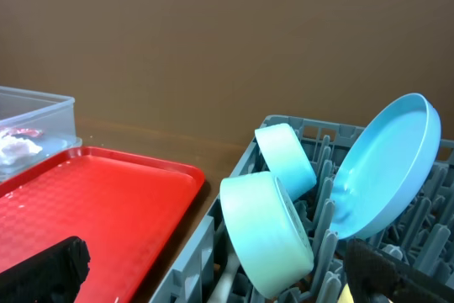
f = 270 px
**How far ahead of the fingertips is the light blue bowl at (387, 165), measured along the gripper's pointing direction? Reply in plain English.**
The forward offset of the light blue bowl at (387, 165) from the gripper's fingertips along the approach axis is 23.0cm.

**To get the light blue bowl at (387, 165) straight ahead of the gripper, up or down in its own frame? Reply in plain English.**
For pointing at the light blue bowl at (387, 165), the required vertical shift in the tool frame is down.

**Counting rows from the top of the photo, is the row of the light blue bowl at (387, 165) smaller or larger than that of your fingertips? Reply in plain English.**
The row number is smaller for the light blue bowl at (387, 165).

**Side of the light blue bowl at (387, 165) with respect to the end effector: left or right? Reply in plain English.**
To reach the light blue bowl at (387, 165), the hand has to go right.

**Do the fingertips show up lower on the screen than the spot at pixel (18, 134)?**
Yes.

